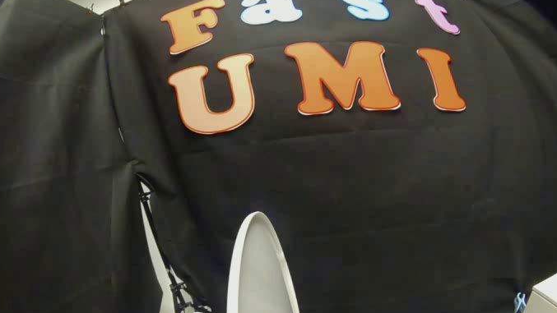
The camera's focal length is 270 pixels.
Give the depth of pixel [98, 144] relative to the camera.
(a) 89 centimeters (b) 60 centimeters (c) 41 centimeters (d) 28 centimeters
a
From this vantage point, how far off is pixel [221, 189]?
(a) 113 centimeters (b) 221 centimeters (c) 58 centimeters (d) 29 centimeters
a
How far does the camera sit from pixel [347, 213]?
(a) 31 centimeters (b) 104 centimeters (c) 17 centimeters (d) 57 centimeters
b
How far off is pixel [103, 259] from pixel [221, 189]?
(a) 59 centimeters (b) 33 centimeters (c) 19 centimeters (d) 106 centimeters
a
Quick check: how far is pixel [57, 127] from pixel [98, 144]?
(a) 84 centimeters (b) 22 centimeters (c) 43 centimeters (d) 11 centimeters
b
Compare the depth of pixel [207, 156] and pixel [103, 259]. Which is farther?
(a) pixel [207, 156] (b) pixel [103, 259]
a
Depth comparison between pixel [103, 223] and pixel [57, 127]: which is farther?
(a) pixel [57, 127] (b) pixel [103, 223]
b
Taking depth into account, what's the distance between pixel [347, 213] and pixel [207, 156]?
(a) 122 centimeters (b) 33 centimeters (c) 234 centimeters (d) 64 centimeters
d
